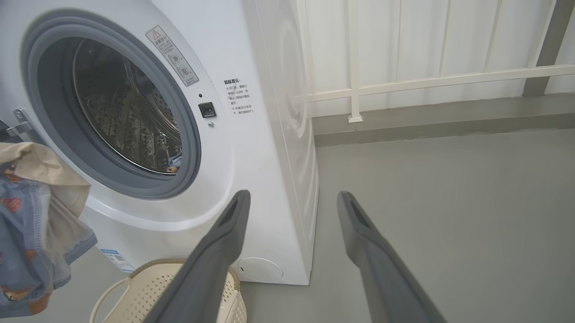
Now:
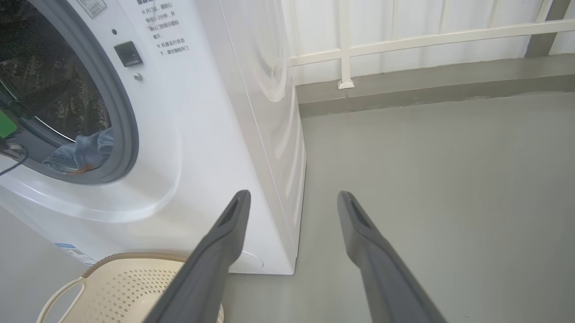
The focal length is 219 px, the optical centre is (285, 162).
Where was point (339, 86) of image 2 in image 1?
[349, 120]
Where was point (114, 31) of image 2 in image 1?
[200, 95]
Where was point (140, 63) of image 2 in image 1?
[214, 115]
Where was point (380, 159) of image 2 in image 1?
[386, 187]
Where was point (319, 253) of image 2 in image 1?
[331, 269]
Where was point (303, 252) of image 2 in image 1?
[317, 267]
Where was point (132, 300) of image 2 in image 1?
hidden
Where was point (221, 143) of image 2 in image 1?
[264, 171]
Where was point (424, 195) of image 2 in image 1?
[425, 221]
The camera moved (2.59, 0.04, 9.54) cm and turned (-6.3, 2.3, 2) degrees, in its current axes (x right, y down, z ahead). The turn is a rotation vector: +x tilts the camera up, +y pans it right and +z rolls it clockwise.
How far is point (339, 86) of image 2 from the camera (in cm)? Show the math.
Same point in image 1: (349, 120)
Lens distortion: small
With the camera's turn undone = (349, 120) rotated by (6.3, -2.3, -2) degrees = (339, 93)
Disparity in y = 93 - 86 = 7 px, too small to triangulate
Depth ≈ 97.3 cm
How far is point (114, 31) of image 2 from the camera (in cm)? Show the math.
Same point in image 1: (200, 95)
Lens distortion: too large to triangulate
Depth ≈ 20.3 cm
